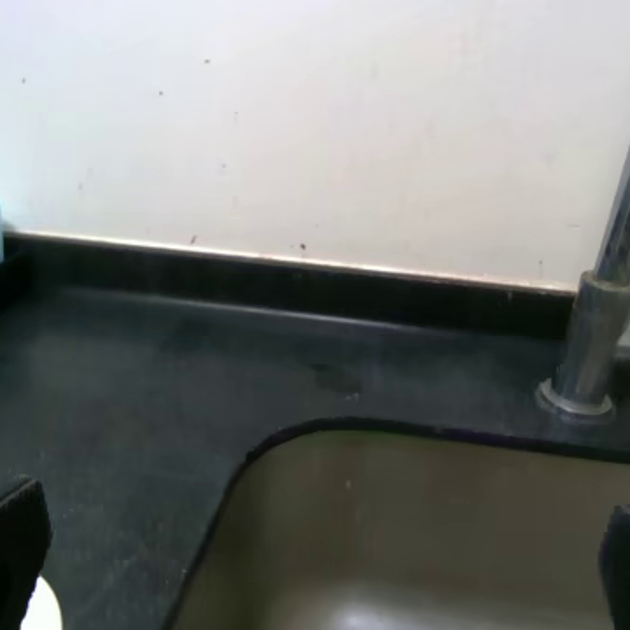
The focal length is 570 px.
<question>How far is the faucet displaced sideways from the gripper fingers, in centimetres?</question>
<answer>16.7 centimeters right</answer>
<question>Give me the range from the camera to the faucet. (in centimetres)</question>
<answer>36.9 centimeters</answer>
